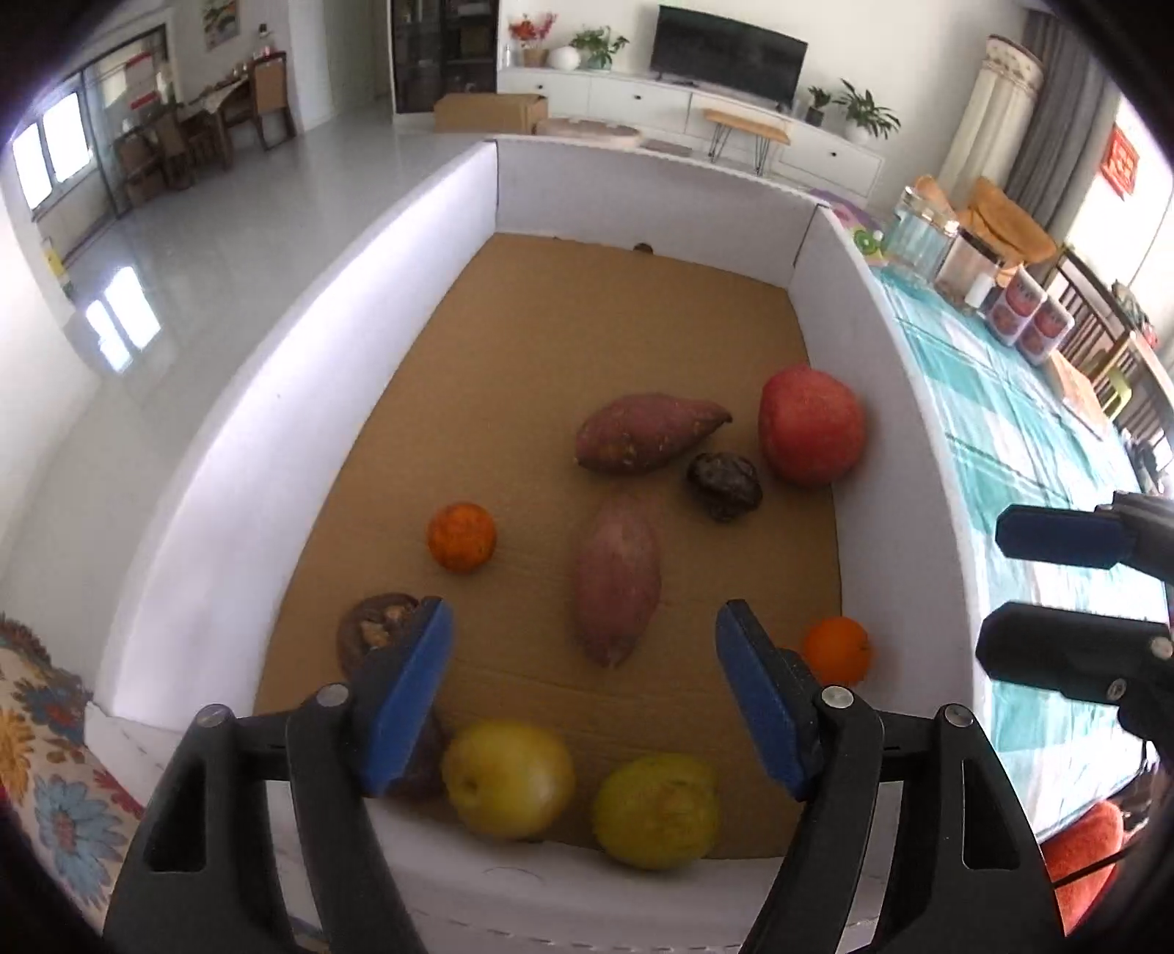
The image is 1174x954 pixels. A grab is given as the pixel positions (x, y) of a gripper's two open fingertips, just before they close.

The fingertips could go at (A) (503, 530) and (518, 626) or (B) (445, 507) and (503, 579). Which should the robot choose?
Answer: B

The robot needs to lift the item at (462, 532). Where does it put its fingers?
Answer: [[412, 564], [518, 528]]

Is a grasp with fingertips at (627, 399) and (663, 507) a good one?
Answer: Yes

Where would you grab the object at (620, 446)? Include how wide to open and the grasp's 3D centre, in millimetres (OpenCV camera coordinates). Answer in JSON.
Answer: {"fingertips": [[603, 398], [669, 509]], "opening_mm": 78, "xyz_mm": [29, -19, 242]}

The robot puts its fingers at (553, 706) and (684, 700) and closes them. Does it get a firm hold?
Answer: No

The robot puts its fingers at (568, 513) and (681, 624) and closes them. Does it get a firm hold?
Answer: Yes

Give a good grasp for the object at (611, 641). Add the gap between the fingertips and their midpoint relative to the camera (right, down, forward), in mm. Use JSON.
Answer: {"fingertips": [[550, 586], [674, 589]], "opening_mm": 57, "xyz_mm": [14, 46, 202]}

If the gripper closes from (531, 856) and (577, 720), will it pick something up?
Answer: Yes

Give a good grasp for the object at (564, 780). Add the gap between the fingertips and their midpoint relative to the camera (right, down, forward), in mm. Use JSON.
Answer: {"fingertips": [[499, 847], [518, 704]], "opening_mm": 62, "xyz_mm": [-28, 113, 148]}

